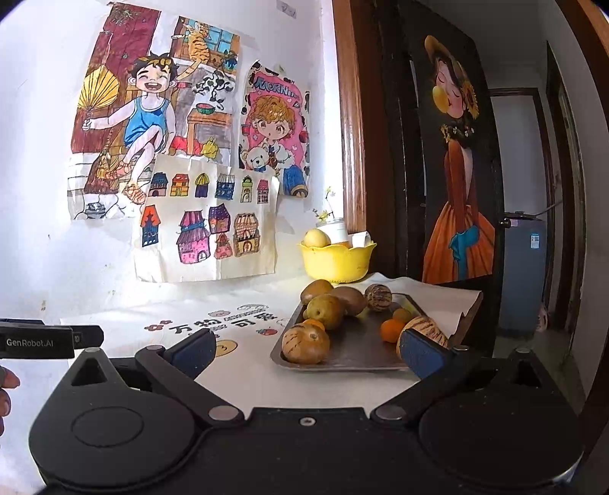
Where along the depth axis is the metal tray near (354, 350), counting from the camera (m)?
0.328 m
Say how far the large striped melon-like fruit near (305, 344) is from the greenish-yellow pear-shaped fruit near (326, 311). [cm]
10.4 cm
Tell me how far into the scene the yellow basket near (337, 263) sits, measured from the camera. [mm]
684 mm
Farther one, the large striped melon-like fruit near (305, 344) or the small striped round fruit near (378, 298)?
the small striped round fruit
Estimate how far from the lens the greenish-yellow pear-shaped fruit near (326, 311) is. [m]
0.377 m
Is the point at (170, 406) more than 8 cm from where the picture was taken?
no
